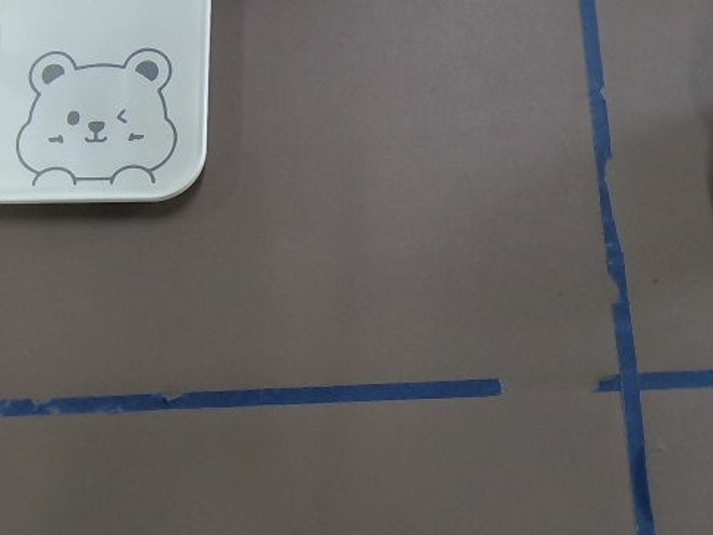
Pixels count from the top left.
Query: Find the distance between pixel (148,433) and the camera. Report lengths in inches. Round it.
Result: The depth is 15 inches.
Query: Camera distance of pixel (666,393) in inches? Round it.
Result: About 16 inches.
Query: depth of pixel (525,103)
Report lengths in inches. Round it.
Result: About 17 inches.
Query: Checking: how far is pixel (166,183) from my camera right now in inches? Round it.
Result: About 16 inches from the camera.
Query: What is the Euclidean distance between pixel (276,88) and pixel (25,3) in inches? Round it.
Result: Close to 7 inches.
